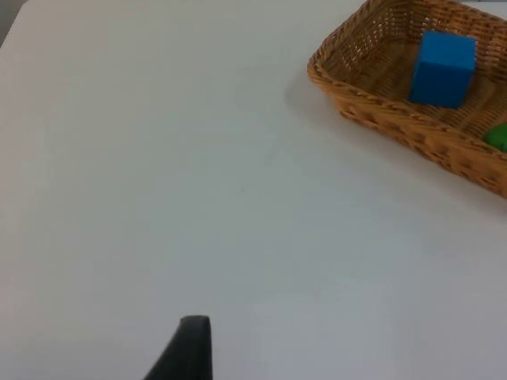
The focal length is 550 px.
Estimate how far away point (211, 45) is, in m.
0.67
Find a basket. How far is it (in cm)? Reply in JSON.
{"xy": [362, 64], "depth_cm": 59.8}
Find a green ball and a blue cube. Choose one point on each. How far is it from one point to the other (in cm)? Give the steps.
Green ball: pixel (492, 140), depth ~ 48.6 cm
Blue cube: pixel (444, 69), depth ~ 52.1 cm
Offset across the image ~ 7.6 cm
Depth offset = 52.1 - 48.6 = 3.5 cm
Straight-line distance = sqrt(offset across the image**2 + depth offset**2) = sqrt(7.6**2 + 3.5**2) = 8.4 cm
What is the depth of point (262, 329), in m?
0.43
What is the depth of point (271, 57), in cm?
64.9
